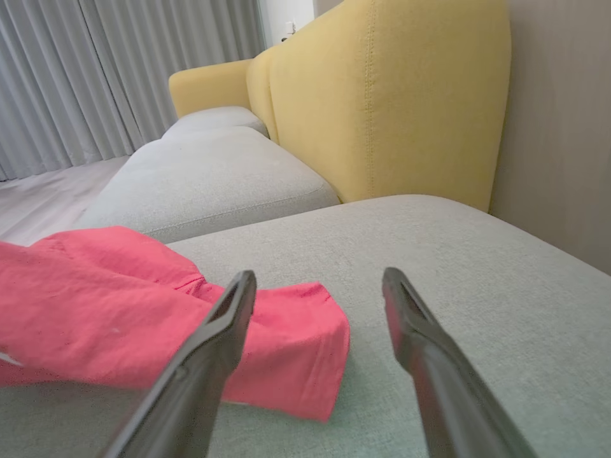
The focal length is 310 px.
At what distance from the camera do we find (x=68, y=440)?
0.175 meters

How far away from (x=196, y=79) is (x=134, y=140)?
1236 mm

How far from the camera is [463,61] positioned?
535 millimetres

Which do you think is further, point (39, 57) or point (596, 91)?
point (39, 57)

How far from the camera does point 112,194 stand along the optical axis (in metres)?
0.745

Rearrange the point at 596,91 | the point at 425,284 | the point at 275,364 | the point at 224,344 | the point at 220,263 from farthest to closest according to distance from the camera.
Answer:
the point at 596,91 → the point at 220,263 → the point at 425,284 → the point at 275,364 → the point at 224,344

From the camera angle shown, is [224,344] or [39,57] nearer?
[224,344]

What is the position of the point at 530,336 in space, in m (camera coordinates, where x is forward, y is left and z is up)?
(0.209, -0.159, -0.075)

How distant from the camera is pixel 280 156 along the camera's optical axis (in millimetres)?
858

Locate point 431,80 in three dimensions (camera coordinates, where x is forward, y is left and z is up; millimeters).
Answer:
(537, -210, 248)

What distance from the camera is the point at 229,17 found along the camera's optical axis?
315.6 centimetres

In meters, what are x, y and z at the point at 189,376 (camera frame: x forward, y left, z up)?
(0.067, 0.026, -0.032)

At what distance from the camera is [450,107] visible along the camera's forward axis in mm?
561

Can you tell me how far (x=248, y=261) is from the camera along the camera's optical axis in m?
0.335

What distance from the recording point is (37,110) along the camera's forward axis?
9.930 ft

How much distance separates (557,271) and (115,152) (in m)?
3.874

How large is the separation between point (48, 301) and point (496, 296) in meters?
0.310

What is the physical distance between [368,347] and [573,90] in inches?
22.19

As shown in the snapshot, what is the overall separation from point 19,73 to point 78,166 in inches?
35.66

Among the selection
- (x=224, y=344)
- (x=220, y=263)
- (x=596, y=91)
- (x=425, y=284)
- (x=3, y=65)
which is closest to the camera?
(x=224, y=344)

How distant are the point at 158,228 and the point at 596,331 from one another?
0.619 m

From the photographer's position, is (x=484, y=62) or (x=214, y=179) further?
(x=214, y=179)

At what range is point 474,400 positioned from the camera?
5.8 cm
